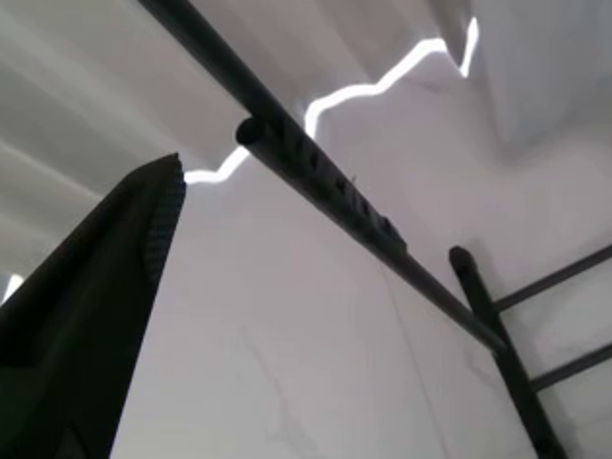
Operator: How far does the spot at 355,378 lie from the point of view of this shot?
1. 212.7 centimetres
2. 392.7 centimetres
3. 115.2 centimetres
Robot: 3.
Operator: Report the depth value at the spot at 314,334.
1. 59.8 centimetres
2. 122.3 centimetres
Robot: 2.
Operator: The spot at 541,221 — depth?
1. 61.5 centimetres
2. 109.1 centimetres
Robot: 2.
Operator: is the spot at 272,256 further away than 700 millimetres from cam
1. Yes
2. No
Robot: 1.
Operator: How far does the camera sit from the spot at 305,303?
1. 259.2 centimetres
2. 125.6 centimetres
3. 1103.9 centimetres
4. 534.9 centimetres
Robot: 2.
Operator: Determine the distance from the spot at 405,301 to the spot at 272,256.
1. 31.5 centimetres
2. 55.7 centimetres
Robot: 1.
